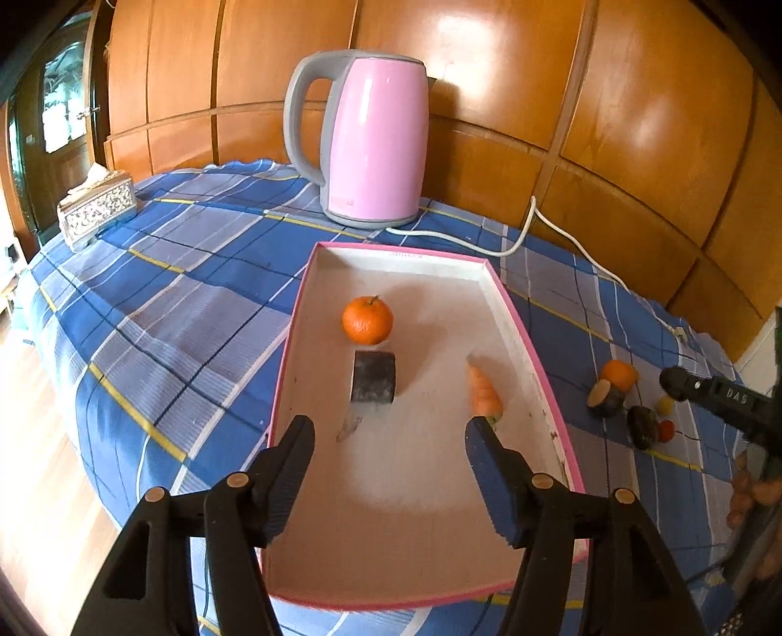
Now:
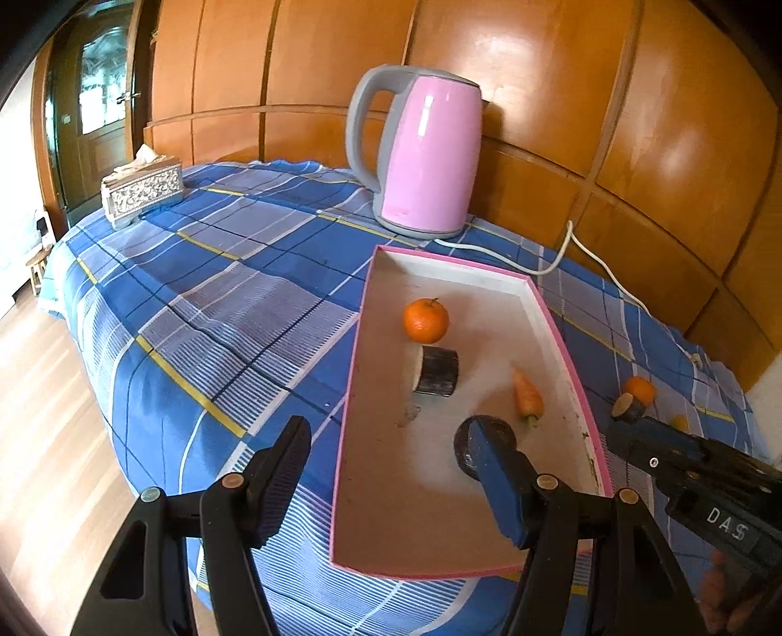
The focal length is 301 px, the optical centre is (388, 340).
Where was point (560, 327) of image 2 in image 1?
[525, 311]
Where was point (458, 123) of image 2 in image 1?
[400, 104]
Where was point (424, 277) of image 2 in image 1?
[371, 271]
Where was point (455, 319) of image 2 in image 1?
[402, 314]
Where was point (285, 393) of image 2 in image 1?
[220, 412]
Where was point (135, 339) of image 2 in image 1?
[88, 366]
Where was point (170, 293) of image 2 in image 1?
[118, 315]
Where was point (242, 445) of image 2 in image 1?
[184, 469]
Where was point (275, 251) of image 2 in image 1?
[219, 259]
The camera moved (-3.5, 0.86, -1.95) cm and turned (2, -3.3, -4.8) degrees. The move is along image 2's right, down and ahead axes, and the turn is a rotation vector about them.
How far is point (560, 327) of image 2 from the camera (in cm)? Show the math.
Match in image 1: (525, 311)
Lens distortion: too large to triangulate
Depth ≈ 32.7 cm
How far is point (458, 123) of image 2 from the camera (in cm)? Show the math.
Match in image 1: (400, 104)
Lens distortion: too large to triangulate
Depth ≈ 30.1 cm
